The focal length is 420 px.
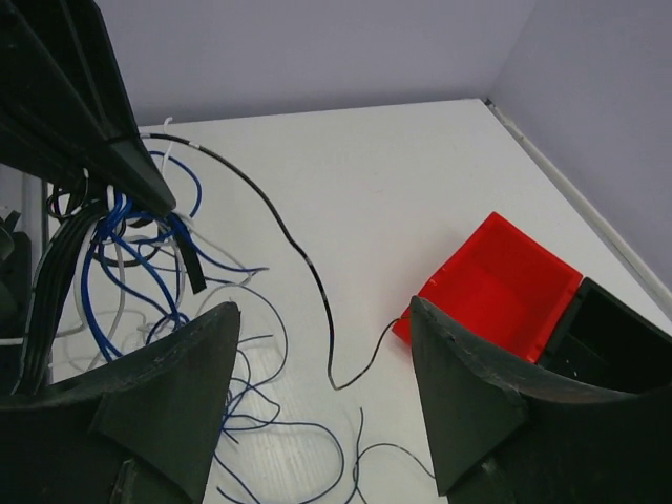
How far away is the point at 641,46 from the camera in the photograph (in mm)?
538

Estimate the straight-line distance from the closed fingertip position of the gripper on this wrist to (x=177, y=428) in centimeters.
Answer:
6.8

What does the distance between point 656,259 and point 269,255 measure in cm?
54.1

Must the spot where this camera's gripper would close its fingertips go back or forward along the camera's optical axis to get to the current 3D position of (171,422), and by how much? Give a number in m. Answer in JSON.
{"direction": "back", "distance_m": 0.061}

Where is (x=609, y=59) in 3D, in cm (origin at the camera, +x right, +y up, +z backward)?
(38.1, 27.5, -57.6)

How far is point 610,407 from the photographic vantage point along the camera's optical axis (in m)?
0.042

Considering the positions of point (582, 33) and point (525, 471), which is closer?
point (525, 471)

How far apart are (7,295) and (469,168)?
59.6 centimetres

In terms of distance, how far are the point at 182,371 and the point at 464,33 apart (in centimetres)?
72.3

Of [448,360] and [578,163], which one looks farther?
[578,163]

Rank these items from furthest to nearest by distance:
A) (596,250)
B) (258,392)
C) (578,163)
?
(578,163) → (596,250) → (258,392)

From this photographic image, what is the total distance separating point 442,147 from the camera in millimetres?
662

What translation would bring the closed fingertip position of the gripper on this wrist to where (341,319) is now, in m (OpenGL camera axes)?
(0.009, -0.050, -0.300)

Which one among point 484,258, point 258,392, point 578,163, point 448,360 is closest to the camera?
point 448,360

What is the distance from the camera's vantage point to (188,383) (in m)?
0.098

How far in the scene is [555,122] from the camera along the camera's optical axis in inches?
26.76

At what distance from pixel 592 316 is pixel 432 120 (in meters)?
0.403

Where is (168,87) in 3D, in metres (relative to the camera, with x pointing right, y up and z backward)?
(-0.231, 0.228, -0.561)

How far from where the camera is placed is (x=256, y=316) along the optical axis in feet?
1.414

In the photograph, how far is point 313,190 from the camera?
1.809ft

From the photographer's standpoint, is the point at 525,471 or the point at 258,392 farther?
the point at 258,392

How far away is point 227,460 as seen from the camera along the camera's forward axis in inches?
13.71

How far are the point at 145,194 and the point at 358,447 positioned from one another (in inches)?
12.32

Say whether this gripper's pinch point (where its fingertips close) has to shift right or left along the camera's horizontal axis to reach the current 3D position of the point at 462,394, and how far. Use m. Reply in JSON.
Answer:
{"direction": "right", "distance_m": 0.031}

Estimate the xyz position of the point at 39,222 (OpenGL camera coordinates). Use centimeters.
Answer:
(-32.4, 3.6, -44.5)

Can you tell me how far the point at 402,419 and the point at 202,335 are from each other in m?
0.336

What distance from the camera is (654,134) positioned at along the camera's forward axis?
547mm
